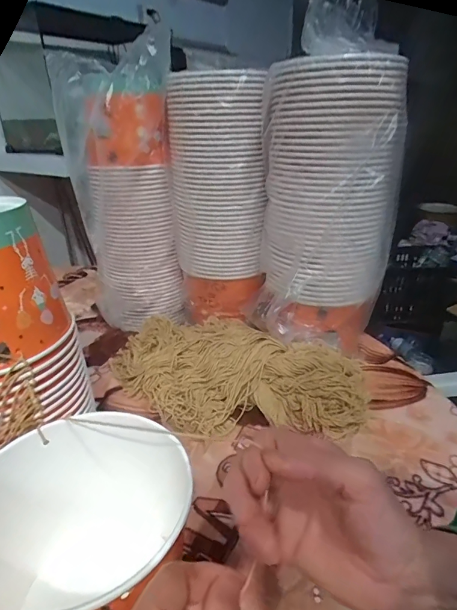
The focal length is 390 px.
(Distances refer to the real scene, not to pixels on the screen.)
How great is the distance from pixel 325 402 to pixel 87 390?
284 mm

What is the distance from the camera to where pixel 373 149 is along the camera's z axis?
18.30 inches

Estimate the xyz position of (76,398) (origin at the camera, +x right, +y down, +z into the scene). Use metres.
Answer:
(-0.170, 0.104, 0.433)

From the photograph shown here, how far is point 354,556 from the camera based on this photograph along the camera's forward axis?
23.4cm

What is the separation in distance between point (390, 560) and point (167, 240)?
568 millimetres

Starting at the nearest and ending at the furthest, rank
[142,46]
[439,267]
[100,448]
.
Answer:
[100,448], [142,46], [439,267]

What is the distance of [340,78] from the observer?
1.407 ft

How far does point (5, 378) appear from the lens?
0.353 metres

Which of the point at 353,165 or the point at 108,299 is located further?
the point at 108,299

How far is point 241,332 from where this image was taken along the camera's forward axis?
0.584 m

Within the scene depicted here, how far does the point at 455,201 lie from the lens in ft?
7.441

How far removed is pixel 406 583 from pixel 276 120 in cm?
48.3

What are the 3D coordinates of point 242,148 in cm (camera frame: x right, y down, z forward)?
(1.9, -22.6, 56.0)

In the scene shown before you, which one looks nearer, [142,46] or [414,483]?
[414,483]

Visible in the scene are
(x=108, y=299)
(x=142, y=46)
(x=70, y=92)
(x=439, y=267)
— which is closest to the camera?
(x=142, y=46)

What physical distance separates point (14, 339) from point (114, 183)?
13.68 inches

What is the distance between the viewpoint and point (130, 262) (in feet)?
2.294

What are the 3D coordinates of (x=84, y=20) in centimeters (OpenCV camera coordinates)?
(-35.7, -70.4, 96.4)

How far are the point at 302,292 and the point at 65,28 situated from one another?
96.4 cm

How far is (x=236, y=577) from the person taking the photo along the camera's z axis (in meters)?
0.211

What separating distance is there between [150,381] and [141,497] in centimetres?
19.9

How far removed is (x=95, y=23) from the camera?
3.160ft

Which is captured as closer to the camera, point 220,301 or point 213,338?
point 213,338
